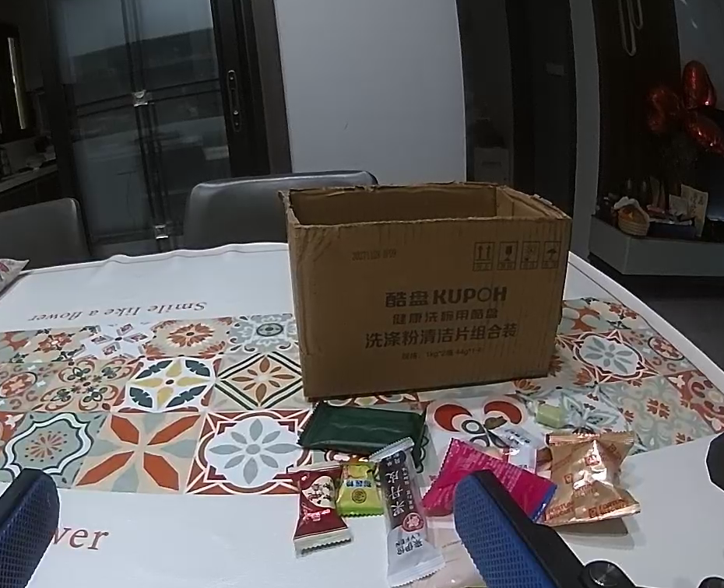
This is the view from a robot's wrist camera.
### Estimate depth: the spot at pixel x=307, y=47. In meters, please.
Close to 1.376 m.

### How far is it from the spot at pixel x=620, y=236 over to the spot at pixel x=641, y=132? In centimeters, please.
Looks like 68.4 cm.

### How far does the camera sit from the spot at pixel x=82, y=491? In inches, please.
Roughly 11.1 in.

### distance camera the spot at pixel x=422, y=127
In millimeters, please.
The camera is 1524 mm from the spot at pixel x=422, y=127.

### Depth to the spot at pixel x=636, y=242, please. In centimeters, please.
216.7 cm.

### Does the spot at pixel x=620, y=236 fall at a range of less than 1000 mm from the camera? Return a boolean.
False

